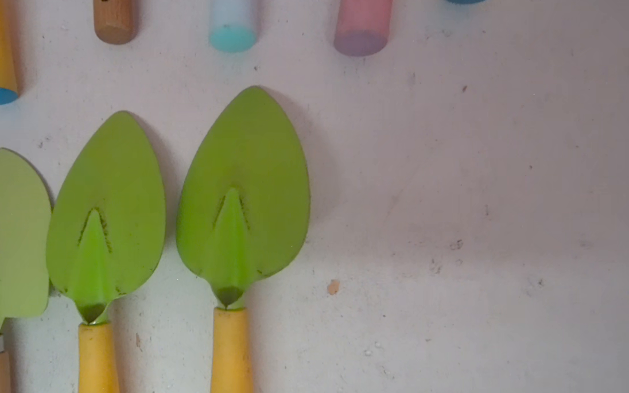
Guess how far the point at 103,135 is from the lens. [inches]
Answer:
Its depth is about 8.0 in.
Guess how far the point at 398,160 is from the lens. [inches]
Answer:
Its depth is about 8.8 in.
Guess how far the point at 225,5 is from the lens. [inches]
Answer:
Its depth is about 8.0 in.
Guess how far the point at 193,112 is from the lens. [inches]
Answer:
Its depth is about 8.5 in.
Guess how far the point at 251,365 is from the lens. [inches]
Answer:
Its depth is about 7.1 in.
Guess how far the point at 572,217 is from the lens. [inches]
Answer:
Its depth is about 9.0 in.
